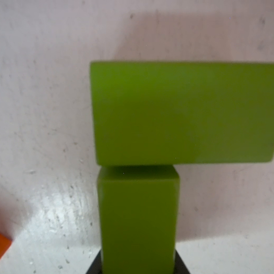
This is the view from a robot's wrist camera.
Which way and how far, horizontally and vertically, to line the fingers up with the dark green block seen at column 137, row 217?
=> 0.1 centimeters to the left and 3.9 centimeters up
